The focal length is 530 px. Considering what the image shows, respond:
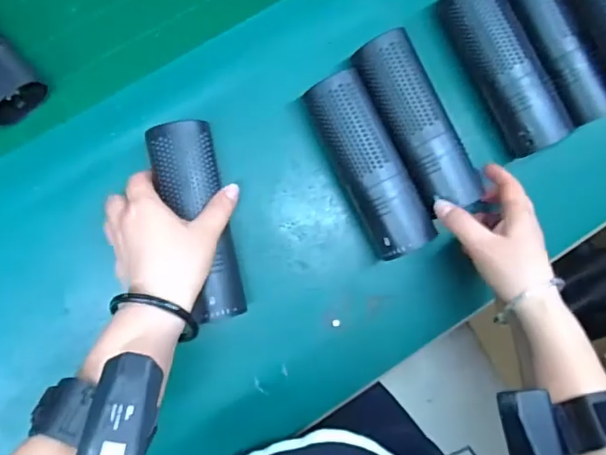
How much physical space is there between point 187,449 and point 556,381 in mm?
314

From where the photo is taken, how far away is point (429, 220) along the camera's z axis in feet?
1.52

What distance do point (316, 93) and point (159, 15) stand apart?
176 mm

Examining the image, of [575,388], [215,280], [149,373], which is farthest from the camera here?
[215,280]

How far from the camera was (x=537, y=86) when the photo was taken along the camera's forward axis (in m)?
0.47

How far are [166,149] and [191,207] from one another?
0.05m

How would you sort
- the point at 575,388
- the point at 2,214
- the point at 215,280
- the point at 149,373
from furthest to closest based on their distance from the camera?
the point at 2,214 → the point at 215,280 → the point at 575,388 → the point at 149,373

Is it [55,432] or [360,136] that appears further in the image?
[360,136]

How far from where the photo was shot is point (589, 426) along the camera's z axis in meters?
0.35

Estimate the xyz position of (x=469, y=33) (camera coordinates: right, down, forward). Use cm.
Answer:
(15.0, -17.4, 48.0)

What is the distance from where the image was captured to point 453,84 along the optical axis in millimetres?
511

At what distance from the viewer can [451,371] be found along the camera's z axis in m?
1.25

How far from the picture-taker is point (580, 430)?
1.153 ft

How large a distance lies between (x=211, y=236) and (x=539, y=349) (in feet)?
0.83

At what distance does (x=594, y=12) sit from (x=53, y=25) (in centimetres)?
46.9

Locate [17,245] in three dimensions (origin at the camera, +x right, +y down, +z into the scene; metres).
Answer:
(-0.253, 0.016, 0.479)

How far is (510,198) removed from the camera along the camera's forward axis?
1.457 feet

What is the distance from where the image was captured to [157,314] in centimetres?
34.9

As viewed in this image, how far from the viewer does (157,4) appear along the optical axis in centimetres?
50.7

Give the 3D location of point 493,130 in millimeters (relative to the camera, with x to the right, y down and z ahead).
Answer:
(180, -91, 502)

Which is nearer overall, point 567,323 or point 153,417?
point 153,417

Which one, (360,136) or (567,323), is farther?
(360,136)

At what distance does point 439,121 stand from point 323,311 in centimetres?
20.0
